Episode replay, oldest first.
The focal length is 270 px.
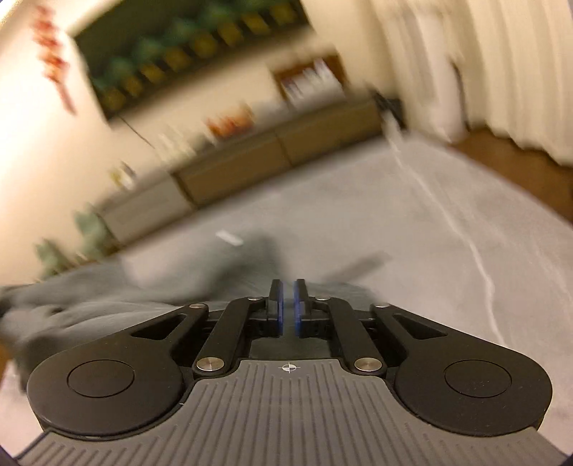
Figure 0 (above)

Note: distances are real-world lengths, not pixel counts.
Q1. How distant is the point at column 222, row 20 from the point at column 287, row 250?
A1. Roughly 1488 mm.

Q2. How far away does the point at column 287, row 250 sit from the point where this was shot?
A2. Roughly 350 mm.

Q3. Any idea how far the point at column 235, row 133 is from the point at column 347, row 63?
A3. Roughly 866 mm.

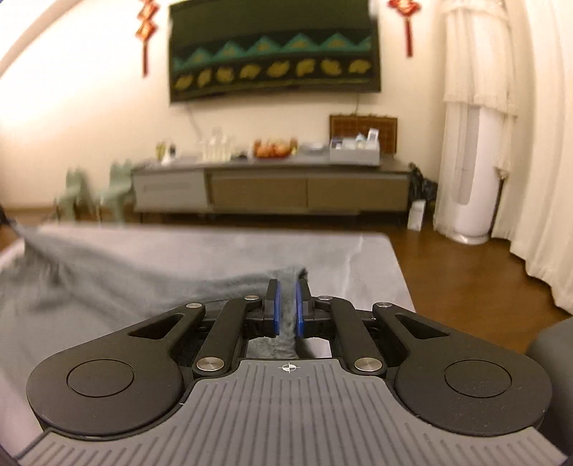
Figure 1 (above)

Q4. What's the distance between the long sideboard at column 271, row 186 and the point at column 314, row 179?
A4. Roughly 240 mm.

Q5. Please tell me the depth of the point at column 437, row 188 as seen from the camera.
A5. Roughly 1504 mm.

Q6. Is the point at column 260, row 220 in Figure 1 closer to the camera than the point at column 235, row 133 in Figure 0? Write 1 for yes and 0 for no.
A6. 0

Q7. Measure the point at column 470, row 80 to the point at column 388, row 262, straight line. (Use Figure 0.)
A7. Roughly 1567 mm.

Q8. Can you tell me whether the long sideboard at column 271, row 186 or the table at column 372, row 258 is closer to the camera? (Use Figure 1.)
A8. The table.

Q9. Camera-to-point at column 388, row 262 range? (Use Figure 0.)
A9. Roughly 266 mm.

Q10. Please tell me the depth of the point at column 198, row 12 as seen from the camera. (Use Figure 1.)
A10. Roughly 1265 mm.

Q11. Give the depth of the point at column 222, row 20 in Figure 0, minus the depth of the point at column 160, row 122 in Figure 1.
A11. -627 mm.

